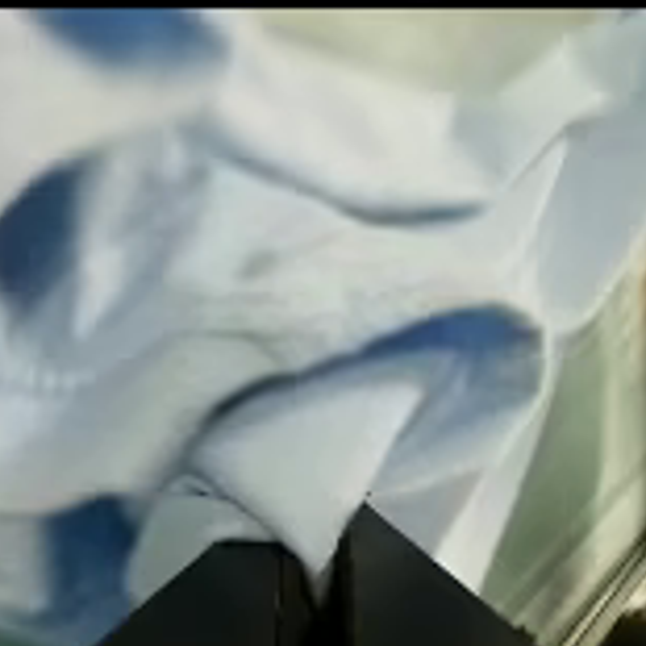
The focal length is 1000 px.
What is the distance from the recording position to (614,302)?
60.1 centimetres

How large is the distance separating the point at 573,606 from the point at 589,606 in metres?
0.029

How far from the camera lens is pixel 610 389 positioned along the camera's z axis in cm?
61.3

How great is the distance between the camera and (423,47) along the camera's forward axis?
382 millimetres

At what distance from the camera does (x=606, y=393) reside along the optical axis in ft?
1.996

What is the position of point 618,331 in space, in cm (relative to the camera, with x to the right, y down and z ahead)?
(18.2, 0.5, 61.5)

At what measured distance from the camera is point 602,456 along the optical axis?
0.612 m

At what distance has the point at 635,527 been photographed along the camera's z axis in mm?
678

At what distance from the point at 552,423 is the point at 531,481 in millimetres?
36

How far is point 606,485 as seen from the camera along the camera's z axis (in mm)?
625

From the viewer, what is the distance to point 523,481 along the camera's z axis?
52.1 centimetres

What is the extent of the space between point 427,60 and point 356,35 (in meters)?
0.048

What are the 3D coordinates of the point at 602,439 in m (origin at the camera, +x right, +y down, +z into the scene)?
(0.171, 0.071, 0.609)

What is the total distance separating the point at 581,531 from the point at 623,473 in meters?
0.070

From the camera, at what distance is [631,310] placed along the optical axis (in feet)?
2.063

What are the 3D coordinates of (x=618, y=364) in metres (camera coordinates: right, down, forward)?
(0.184, 0.026, 0.621)
